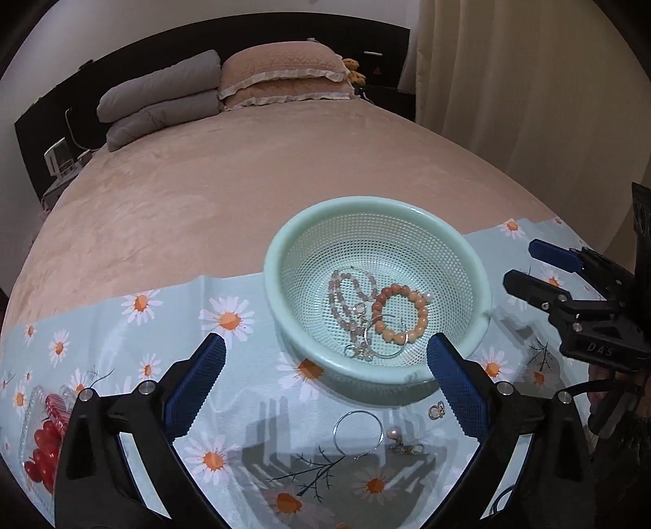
> What's the z-distance of the point at (476, 333) from the camera, in metres? Reply in plain English.
Relative to the camera, the point at (476, 333) sits at a depth of 0.165 m.
> Could you estimate how far the point at (398, 289) is from the camera, in metres? Reply in plain English.
In camera coordinates, the point at (398, 289) has a depth of 0.275 m.
> Estimate the depth separation of the point at (410, 79) relative to the point at (331, 416). Use metres. Reply in plain English.
The point at (410, 79) is more remote from the camera than the point at (331, 416) by 1.160 m.
> Please give distance of the point at (258, 302) from the point at (476, 333). Use metres. Reply in plain English.
Measured in 3D, the distance from the point at (258, 302) to the point at (476, 333) is 0.214 m.
> Which object has the greater depth, the point at (258, 302) or the point at (354, 141)? Reply in plain English.
Of the point at (258, 302) and the point at (354, 141), the more remote from the camera is the point at (354, 141).
> Report the depth value at the point at (204, 150). Use metres. Reply in plain English.
From the viewpoint of this photo, the point at (204, 150) is 0.577 m away.
> Can you estimate how far the point at (398, 289) is from the point at (204, 150), in metres? Reply in plain English.
The distance from the point at (204, 150) to the point at (398, 289) is 0.613 m.
